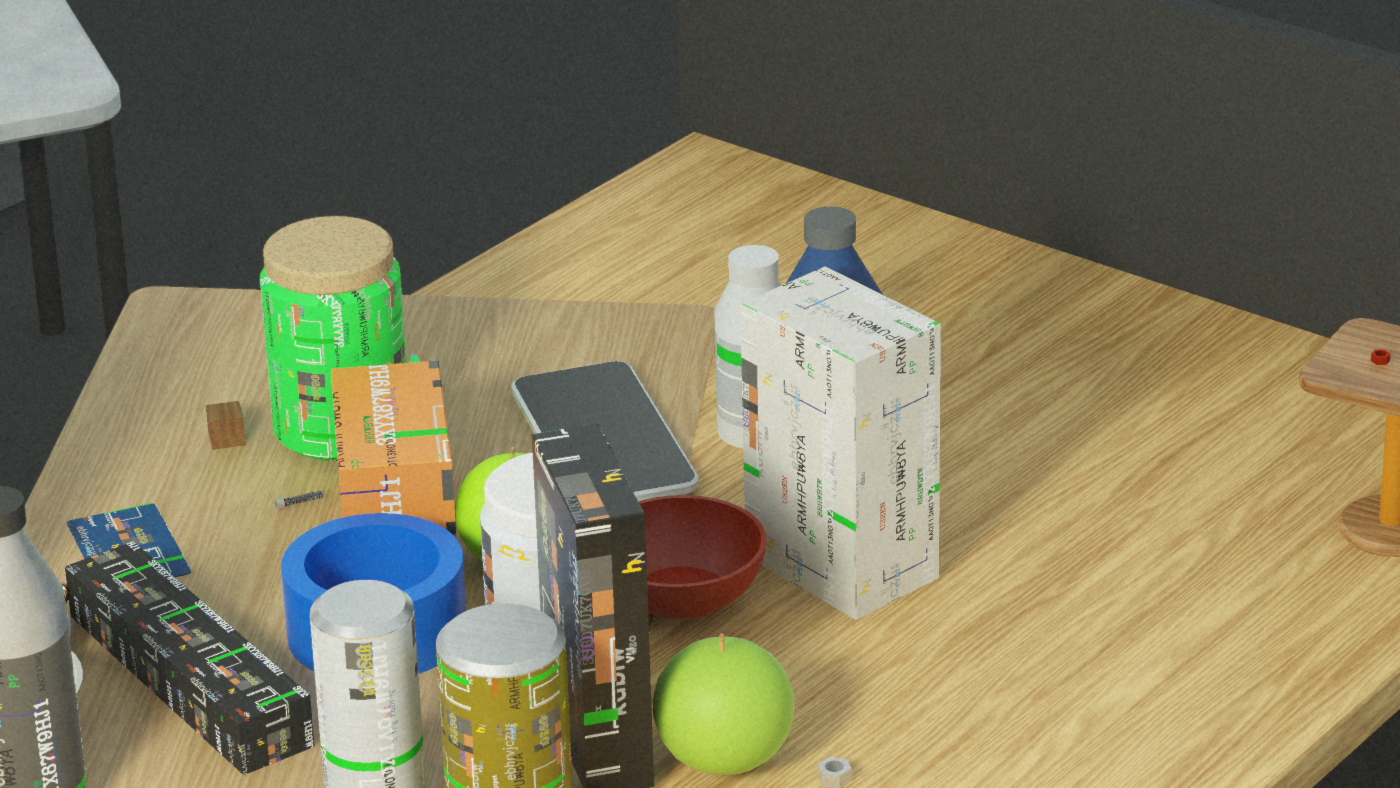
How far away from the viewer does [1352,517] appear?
2.36 meters

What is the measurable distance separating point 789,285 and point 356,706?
1.262ft

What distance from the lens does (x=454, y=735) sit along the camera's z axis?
2068mm

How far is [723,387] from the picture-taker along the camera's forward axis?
2.45 metres

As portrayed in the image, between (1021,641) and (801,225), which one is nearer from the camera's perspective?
(1021,641)

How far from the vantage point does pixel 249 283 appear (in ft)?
15.34

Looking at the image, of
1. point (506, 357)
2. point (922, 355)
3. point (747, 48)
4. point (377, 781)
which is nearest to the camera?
point (377, 781)

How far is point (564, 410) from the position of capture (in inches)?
98.07

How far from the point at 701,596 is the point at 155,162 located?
280.3 centimetres

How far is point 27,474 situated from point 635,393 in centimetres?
192.6

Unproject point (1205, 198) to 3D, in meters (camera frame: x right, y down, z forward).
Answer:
(0.322, -0.125, 2.584)

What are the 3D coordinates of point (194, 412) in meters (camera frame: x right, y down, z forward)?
(-0.314, 0.011, 2.516)

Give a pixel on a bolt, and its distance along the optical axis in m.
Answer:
(297, 499), 2.412 m

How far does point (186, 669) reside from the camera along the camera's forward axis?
2.20 m

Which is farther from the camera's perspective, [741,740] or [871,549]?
[871,549]

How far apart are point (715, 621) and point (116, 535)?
14.46 inches

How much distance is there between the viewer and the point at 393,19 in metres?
5.31

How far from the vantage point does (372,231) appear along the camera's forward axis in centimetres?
244.0
